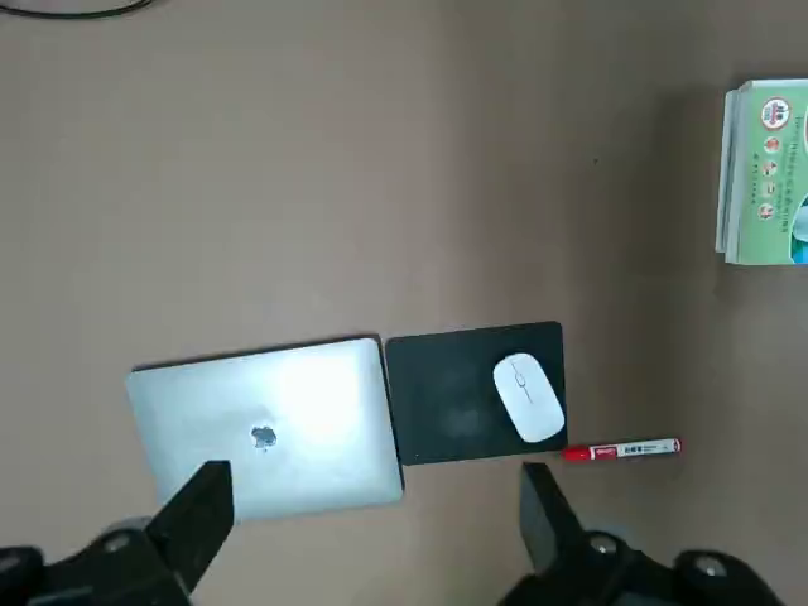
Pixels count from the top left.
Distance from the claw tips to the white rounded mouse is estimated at forty-four centimetres.
